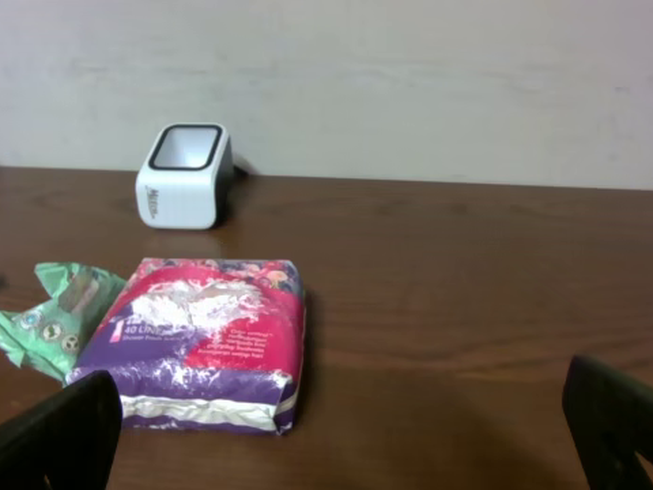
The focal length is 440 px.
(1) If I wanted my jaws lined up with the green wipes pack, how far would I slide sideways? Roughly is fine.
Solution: Left by 19 centimetres
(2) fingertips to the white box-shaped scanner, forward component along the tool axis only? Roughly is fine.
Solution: 39 centimetres
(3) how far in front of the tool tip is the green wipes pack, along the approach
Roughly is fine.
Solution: 16 centimetres
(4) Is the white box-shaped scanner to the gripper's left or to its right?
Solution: Left
